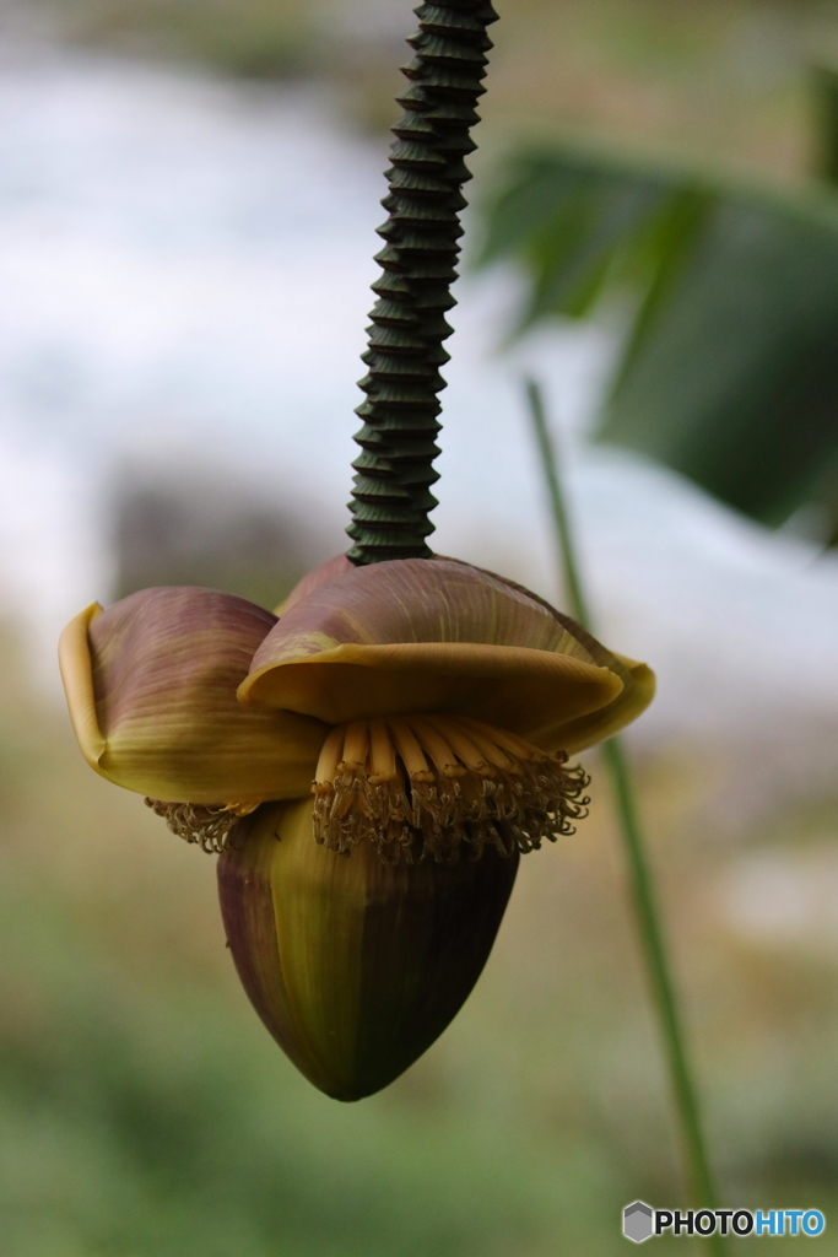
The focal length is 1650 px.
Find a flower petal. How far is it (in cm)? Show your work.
Location: (438, 653)
Endpoints: (265, 638), (631, 673)
Size in the image = sqrt((631 - 265)^2 + (673 - 638)^2) = 368 px
True size ≈ 13.7 cm
Depth = focal length * true size / size in the image = 1650 * 13.7 / 368 = 61.4 cm
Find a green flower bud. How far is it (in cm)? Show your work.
Location: (355, 945)
Endpoints: (219, 875), (463, 1001)
Size in the image = sqrt((463 - 219)^2 + (1001 - 875)^2) = 275 px
True size ≈ 10.7 cm
Depth = focal length * true size / size in the image = 1650 * 10.7 / 275 = 64.2 cm
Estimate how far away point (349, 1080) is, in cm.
66.4
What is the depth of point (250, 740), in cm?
62.9
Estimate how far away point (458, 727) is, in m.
0.655
